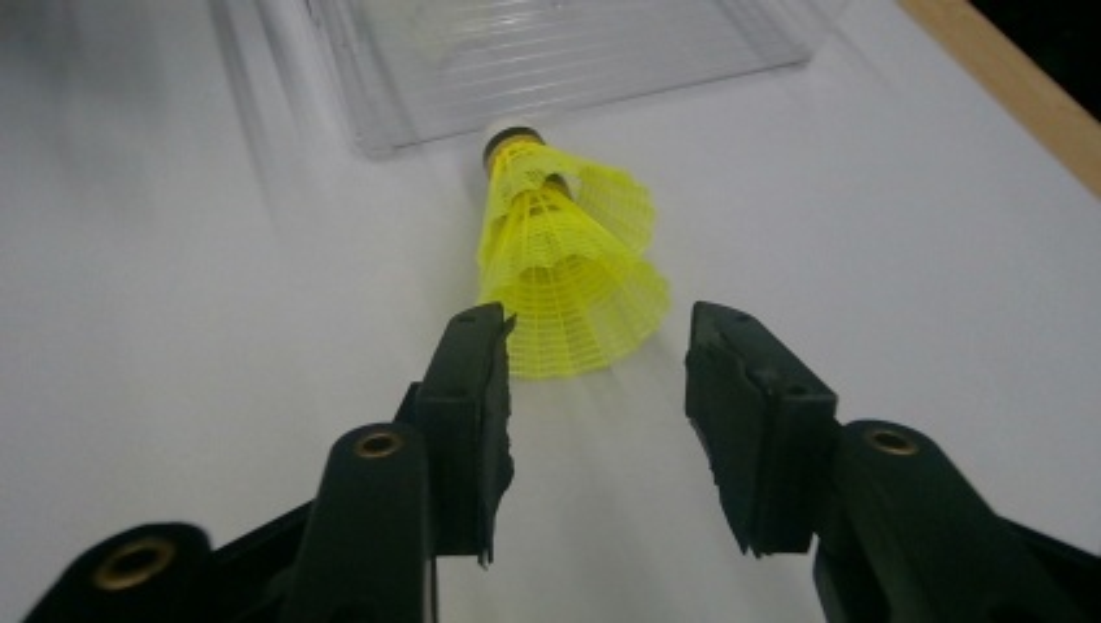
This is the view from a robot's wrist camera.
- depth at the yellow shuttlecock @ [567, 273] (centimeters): 21.6
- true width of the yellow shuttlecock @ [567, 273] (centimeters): 5.8
